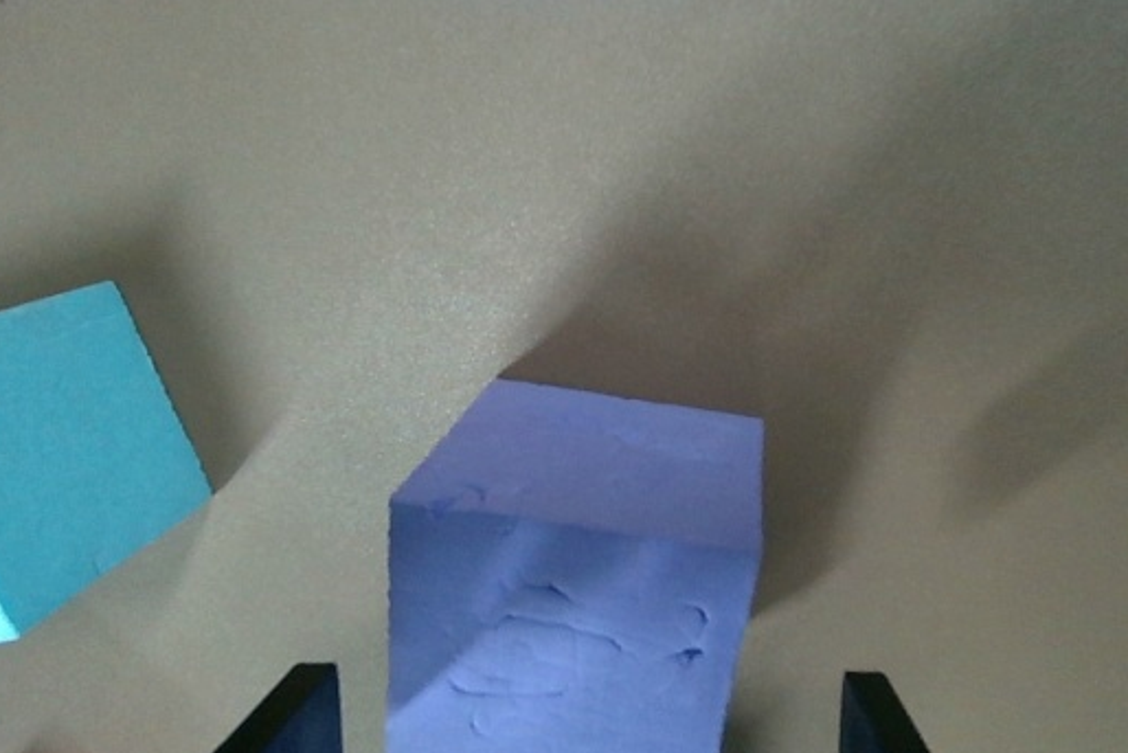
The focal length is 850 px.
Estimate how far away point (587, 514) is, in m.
0.142
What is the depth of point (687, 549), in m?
0.138
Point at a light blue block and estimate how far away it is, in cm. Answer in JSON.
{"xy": [64, 457], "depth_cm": 18.1}
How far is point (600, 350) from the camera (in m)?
0.191
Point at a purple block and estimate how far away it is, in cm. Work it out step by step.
Location: (578, 530)
Opposite edges: (390, 568), (744, 623)
Apparent size = √((744 − 390)² + (623 − 568)²) = 358 px
True size ≈ 6.1 cm
Distance = focal length × true size ÷ apparent size = 850 × 6.1 ÷ 358 = 14.5 cm
